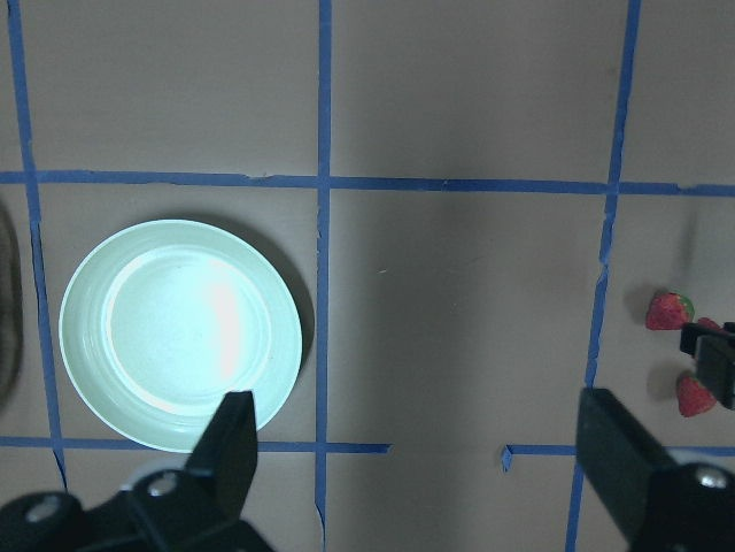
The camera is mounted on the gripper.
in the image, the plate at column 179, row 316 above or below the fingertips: above
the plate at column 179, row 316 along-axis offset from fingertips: 28.3 centimetres
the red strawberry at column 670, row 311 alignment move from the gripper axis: right: 22.1 centimetres, down: 4.9 centimetres
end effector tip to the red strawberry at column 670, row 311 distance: 35.9 centimetres
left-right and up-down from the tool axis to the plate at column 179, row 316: left: 18.4 centimetres, down: 5.8 centimetres
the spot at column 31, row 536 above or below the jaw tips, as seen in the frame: below
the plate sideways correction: left: 18.4 centimetres
